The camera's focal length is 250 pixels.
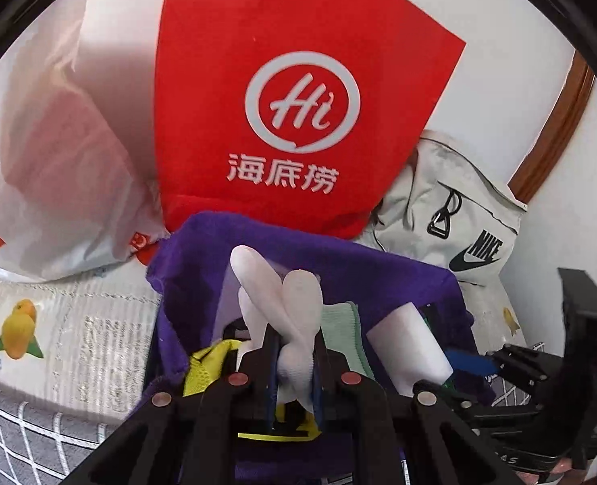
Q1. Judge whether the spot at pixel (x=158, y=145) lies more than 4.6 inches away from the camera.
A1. Yes.

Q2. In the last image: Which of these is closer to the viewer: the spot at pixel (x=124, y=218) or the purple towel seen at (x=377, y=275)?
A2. The spot at pixel (x=124, y=218).

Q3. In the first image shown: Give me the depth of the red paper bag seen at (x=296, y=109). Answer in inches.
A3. 6.6 inches.

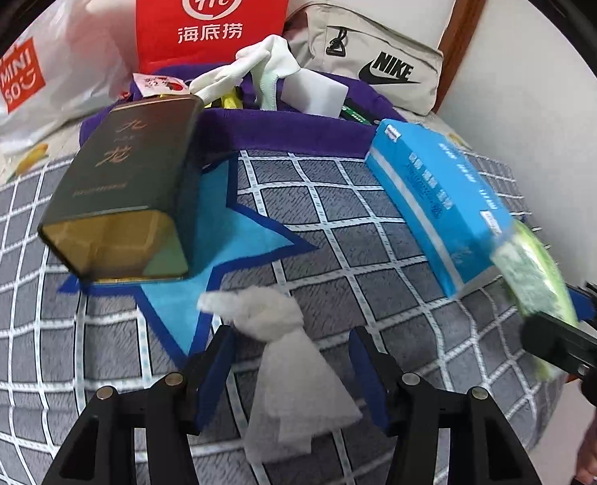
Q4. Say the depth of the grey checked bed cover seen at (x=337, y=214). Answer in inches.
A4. 7.2 inches.

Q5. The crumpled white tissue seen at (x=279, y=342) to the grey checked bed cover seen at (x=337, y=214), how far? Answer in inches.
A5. 4.2 inches.

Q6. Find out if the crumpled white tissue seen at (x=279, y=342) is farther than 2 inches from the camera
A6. Yes.

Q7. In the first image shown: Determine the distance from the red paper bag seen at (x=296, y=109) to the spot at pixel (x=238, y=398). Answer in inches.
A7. 7.2 inches.

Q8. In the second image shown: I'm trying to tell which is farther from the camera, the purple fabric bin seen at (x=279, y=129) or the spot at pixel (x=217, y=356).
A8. The purple fabric bin seen at (x=279, y=129).

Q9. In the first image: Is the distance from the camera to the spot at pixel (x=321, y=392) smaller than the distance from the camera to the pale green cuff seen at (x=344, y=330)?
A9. Yes.

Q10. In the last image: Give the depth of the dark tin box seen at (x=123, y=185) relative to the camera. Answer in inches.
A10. 3.4 inches.

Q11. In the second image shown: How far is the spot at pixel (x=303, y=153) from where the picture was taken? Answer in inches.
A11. 8.8 inches.

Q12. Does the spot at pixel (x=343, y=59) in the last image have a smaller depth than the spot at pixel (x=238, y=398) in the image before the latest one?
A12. No.

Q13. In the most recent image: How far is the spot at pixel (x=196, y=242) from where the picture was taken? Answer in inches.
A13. 5.7 inches.

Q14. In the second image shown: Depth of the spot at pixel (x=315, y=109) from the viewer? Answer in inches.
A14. 9.9 inches.

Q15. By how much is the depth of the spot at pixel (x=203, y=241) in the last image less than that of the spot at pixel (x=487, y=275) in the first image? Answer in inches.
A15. 7.7 inches.

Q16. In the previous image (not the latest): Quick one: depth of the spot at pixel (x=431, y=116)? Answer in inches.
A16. 12.5 inches.

